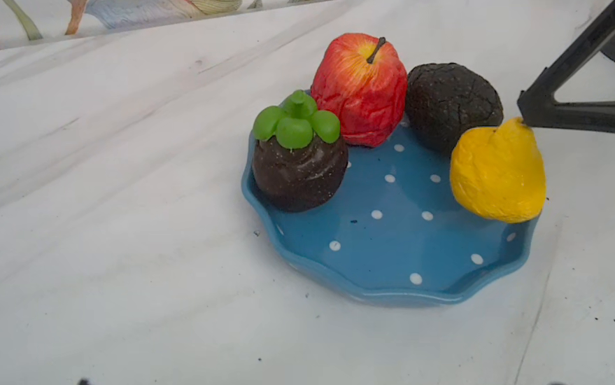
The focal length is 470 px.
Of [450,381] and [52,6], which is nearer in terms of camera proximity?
[450,381]

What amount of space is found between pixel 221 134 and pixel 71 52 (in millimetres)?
181

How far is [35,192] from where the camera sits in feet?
1.030

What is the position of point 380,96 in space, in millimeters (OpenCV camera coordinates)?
(48, -60, 302)

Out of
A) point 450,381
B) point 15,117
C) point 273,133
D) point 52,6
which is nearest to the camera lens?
point 450,381

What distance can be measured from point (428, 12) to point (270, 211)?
353mm

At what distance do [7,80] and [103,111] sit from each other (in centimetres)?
9.3

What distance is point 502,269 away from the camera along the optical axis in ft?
0.873

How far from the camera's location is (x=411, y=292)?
0.255 metres

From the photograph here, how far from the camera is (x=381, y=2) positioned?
538mm

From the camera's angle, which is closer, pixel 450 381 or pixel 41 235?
pixel 450 381

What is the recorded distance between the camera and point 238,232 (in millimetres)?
300

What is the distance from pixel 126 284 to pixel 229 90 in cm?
18.7

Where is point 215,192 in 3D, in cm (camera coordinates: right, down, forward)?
(-6.2, -0.2, 32.1)

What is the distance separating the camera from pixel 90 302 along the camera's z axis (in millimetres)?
265

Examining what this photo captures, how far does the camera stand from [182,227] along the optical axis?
0.985ft

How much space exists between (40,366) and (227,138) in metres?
0.179

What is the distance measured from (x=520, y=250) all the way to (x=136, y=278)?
220 millimetres

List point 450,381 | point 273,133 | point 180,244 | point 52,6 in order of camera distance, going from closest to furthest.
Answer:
point 450,381 → point 273,133 → point 180,244 → point 52,6

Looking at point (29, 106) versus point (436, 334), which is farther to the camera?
point (29, 106)

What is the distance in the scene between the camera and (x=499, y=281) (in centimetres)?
28.7

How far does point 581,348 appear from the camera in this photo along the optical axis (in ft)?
0.855

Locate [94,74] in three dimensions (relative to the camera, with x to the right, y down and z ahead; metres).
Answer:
(-0.183, -0.097, 0.406)
